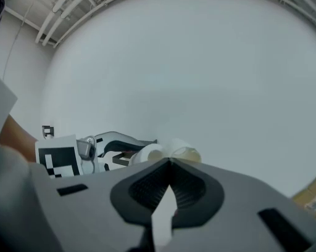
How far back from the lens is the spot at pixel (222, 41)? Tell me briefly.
About 25.6 cm from the camera.
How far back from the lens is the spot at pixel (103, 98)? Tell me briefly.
About 44.1 cm from the camera.
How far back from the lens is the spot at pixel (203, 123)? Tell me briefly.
About 31.3 cm from the camera.
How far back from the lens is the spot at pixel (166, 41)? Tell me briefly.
About 33.4 cm from the camera.
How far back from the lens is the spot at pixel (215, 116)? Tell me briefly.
About 29.9 cm from the camera.
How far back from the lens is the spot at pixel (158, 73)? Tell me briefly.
About 35.2 cm from the camera.
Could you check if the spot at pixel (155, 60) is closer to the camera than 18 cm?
no
